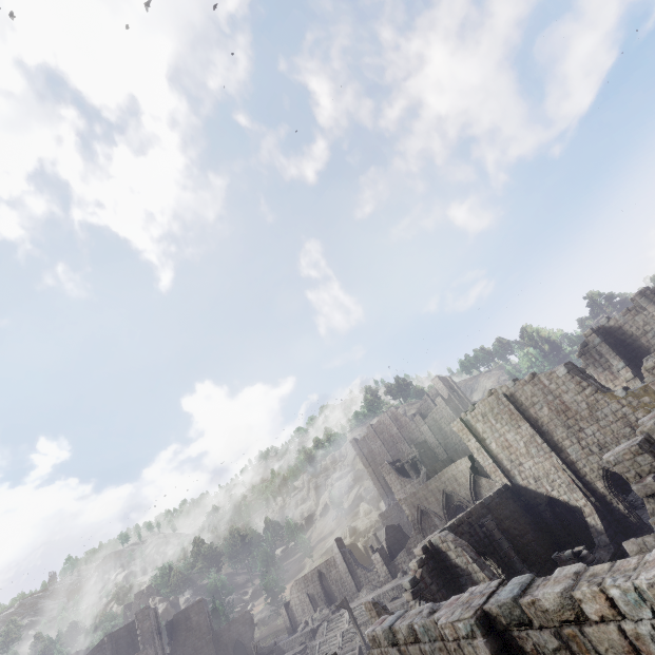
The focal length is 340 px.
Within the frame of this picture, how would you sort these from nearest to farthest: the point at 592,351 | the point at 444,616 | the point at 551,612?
the point at 551,612 < the point at 444,616 < the point at 592,351

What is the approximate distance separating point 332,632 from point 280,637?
22.4 meters

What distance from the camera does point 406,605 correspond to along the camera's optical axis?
95.4 feet

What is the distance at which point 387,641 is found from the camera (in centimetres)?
960

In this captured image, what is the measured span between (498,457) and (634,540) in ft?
61.9

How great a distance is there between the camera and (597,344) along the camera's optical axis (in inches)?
1101

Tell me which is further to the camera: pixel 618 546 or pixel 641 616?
pixel 618 546

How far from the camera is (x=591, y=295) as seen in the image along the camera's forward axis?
68627mm

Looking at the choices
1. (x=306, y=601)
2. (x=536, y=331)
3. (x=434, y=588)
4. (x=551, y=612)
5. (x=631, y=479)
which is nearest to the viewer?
(x=551, y=612)

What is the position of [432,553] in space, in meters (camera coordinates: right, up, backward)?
(6.75, -14.50, -21.29)

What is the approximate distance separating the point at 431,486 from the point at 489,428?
9692 mm

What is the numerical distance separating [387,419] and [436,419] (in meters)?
8.94

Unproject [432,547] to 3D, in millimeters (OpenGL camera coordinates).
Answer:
(6783, -14232, -21402)

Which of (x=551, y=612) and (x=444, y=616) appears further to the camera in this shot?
(x=444, y=616)

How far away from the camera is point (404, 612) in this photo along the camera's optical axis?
9.78 m

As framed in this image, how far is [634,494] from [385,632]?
92.7 ft

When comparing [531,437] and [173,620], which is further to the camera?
[173,620]

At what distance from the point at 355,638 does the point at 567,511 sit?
22.7 metres

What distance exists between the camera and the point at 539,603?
568 centimetres

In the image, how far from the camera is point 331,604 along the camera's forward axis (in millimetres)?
41541

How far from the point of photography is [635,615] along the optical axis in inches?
180

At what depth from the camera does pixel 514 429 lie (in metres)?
26.3

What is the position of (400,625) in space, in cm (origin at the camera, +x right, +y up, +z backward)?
(199, -814, -903)
